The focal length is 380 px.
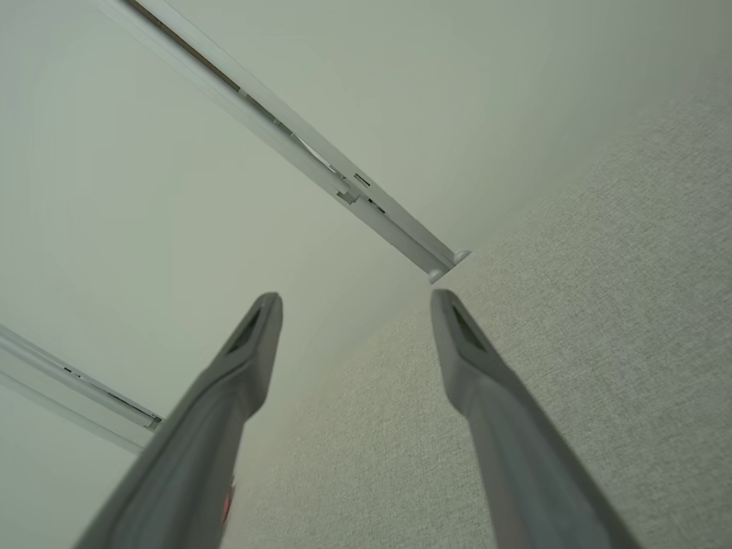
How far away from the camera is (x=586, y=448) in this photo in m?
0.21

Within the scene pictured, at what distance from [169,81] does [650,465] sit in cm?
79.8

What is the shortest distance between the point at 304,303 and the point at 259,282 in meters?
0.12

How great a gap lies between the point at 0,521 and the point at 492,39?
5.979 ft

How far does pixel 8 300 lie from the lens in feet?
3.19

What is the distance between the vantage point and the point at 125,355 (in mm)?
1043

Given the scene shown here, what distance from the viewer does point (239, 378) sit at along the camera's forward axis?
3.14 inches

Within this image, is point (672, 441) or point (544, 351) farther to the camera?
point (544, 351)

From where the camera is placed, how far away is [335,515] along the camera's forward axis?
13.21 inches

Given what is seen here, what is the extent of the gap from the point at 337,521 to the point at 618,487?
233mm

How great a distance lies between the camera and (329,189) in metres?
0.73

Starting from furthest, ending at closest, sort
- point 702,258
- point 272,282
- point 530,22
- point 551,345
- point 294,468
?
1. point 272,282
2. point 530,22
3. point 294,468
4. point 551,345
5. point 702,258

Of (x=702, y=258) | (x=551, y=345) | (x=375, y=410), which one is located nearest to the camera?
(x=702, y=258)

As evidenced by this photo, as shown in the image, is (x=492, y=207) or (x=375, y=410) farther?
(x=492, y=207)

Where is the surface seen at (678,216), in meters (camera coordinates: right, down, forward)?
(0.204, -0.038, 0.253)

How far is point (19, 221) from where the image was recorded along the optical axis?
829 mm

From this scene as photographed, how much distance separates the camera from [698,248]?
22.7 cm

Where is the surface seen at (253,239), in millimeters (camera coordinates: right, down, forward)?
(-242, -77, 806)

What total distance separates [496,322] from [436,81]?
44.8cm

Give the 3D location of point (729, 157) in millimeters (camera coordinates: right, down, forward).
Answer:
(237, -76, 250)

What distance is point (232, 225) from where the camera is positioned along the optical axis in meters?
0.80

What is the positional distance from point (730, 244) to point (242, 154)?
2.290ft

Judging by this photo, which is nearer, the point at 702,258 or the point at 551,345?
the point at 702,258
